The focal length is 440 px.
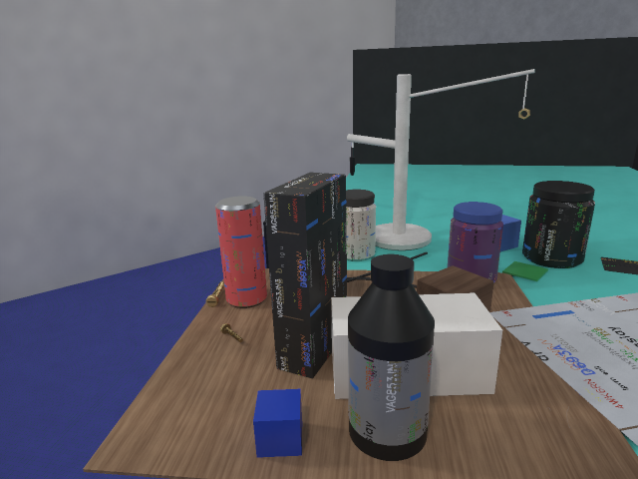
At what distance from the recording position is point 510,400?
1.264 feet

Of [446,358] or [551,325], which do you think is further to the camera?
[551,325]

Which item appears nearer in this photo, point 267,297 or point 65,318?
point 267,297

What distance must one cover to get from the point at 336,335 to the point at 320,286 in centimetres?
5.6

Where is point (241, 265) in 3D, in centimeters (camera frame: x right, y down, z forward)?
(-9.3, 3.2, 53.2)

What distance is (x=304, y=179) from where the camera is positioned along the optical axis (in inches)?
16.54

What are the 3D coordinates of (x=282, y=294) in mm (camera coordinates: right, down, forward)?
(-33, 51, 403)

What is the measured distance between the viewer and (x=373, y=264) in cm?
30.4

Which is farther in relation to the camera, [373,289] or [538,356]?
[538,356]

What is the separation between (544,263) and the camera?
648 millimetres

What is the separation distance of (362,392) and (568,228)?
45.6 centimetres

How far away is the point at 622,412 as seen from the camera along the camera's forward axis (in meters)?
0.37

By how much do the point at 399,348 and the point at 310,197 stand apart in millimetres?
144

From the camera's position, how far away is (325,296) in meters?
0.42

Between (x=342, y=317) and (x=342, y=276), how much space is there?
7.2 cm

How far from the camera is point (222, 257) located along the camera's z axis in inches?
21.30

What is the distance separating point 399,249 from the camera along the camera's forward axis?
729 millimetres
